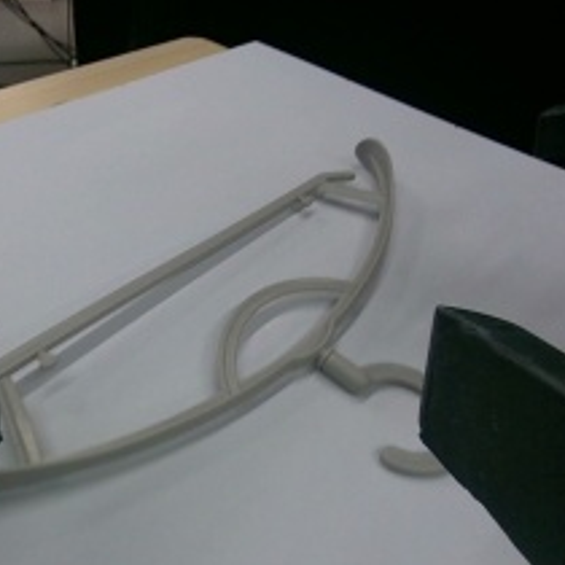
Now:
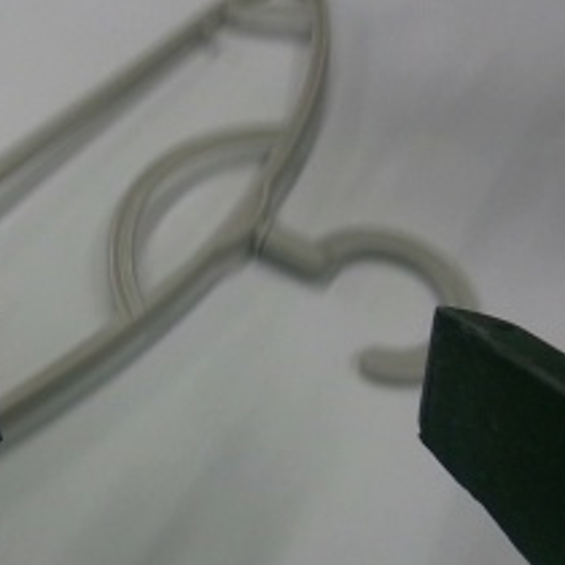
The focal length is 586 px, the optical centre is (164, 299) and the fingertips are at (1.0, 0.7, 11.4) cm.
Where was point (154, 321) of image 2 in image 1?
[243, 401]
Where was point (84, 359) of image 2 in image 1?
[190, 420]
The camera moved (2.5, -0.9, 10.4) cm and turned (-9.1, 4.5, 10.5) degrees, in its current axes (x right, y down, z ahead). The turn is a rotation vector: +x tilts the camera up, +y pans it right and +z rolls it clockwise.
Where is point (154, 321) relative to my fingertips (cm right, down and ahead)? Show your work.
In image 1: (243, 401)
Lens distortion: small
With the camera's turn undone = (243, 401) rotated by (9.1, -4.5, -10.5) degrees = (204, 295)
Parallax in x = 204 - 154 = 50 px
Pixels from centre = 204 - 164 = 40 px
Depth = (focal length × move right - pixels from centre × move ahead) / parallax = (586 × 2.5 - 40 × 10.4) / 50 = (1465 - 416) / 50 = 1049 / 50 = 21.0 cm
Right of the camera = (x - centre x) × depth / focal length = (154 - 164) × 21.0 / 586 = -0.4 cm
Down from the camera = (y - centre y) × depth / focal length = (321 - 299) × 21.0 / 586 = 0.8 cm
From the fingertips = (right, down, depth) - fingertips = (-0.4, 0.8, 21.0) - (1.0, 0.7, 11.4) = (-1.4, 0.1, 9.6) cm
Between the fingers? no
